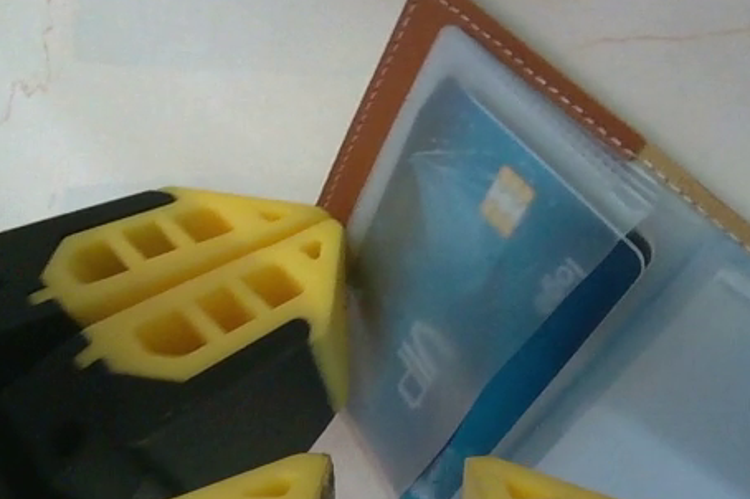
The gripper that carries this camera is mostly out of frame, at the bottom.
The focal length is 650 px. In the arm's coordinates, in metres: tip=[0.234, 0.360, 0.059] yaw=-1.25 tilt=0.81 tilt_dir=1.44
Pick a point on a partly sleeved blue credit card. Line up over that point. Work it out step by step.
Partly sleeved blue credit card: pixel (484, 304)
Where the gripper would land: (536, 412)
Gap right in the image ~ -0.009 m
Gap up in the image ~ 0.020 m
Image right, in the arm's axes = (cos(yaw), sin(yaw)) = (cos(-1.25), sin(-1.25)) = (0.315, -0.949)
Image up, in the arm's axes = (-sin(yaw), cos(yaw)) = (0.949, 0.315)
Move = gap right * image right + gap up * image up = -0.009 * (0.315, -0.949) + 0.020 * (0.949, 0.315) = (0.016, 0.015) m
Goal = tip + move = (0.234, 0.360) + (0.016, 0.015) = (0.250, 0.375) m
Distance to move = sqrt(0.016**2 + 0.015**2) = 0.022 m
Lined up before the move (within 0.02 m)? 0.022 >= 0.02, so no
